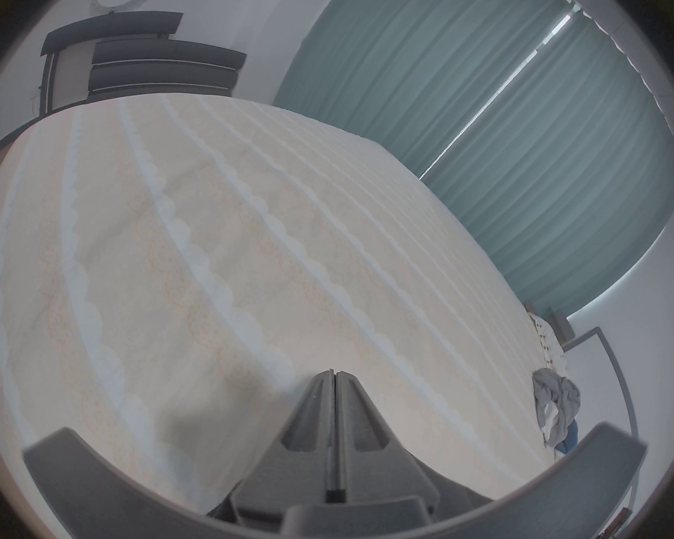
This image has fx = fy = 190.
Does the spot at pixel <272, 241> appear deeper in the image than the spot at pixel <333, 101>? (yes/no)
Answer: No.
How far apart are the spot at pixel <272, 241> and the spot at pixel <342, 308> in real space, point to point? Round it.
Answer: 8 cm.
Looking at this photo, is the spot at pixel <334, 242> or the spot at pixel <302, 281> farther from where the picture was taken?
Answer: The spot at pixel <334, 242>.
how far the spot at pixel <416, 345> from the spot at pixel <463, 140>
Round it.
Answer: 149 cm.
Along the viewing direction, how far away is the spot at pixel <342, 308>? Round it.
Answer: 16 cm.
Please tell me the depth of the spot at pixel <463, 140> as seen from the camera. Round it.
Answer: 103 cm.
Measure how far the spot at pixel <334, 242> and the spot at pixel <302, 281> are from each other. Round it.
Answer: 7 cm.
